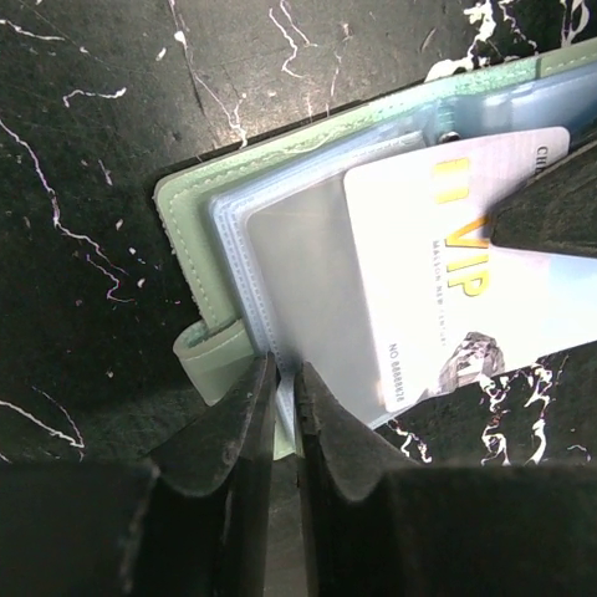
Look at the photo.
| tool tip to the white credit card at (480, 307) | 6.3 cm |
